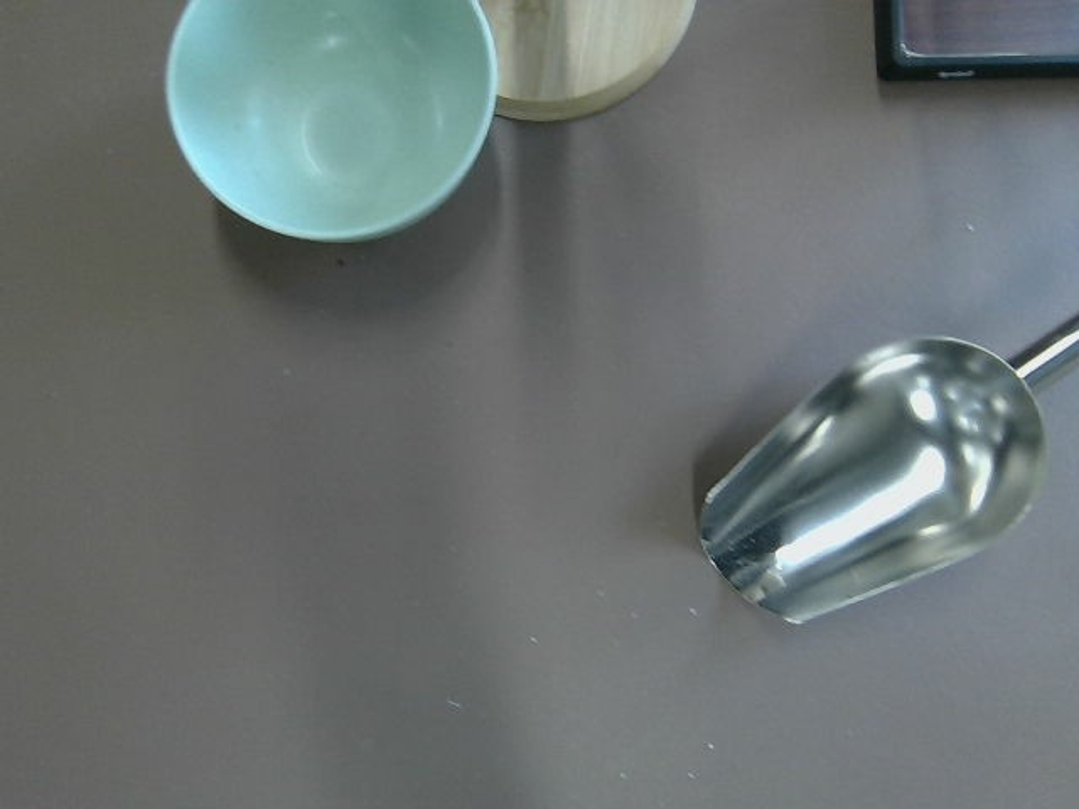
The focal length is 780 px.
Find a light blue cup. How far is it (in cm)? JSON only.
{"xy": [331, 118], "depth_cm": 36.5}
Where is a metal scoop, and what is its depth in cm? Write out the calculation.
Location: (912, 459)
Edges: (701, 541), (1038, 406)
Span in pixels = sqrt((1038 - 701)^2 + (541 - 406)^2) = 363 px
True span ≈ 15.0 cm
Distance from the camera = focal length * true span / span in pixels = 780 * 15.0 / 363 = 32.2 cm
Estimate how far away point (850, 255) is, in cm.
37.2
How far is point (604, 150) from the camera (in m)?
0.374
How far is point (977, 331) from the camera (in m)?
0.371
